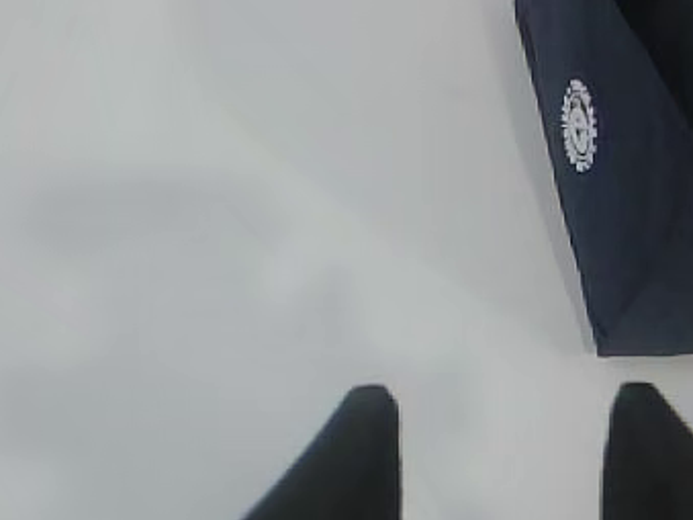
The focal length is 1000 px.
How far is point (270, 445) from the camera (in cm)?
34.9
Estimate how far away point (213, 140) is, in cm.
43.3
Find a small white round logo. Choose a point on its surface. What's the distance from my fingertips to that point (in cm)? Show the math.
Where the fingertips would meet: pixel (501, 457), depth ≈ 12.0 cm
Small white round logo: pixel (577, 121), depth ≈ 36.1 cm
Ahead = object depth - fingertip depth = 36.1 - 12.0 = 24.1 cm
Right of the fingertips ≈ 3.2 cm
Down from the fingertips ≈ -5.7 cm
Straight-line distance = √(ahead² + right² + down²) = √(24.1² + 3.2² + (-5.7)²) = 25.0 cm
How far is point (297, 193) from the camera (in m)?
0.42
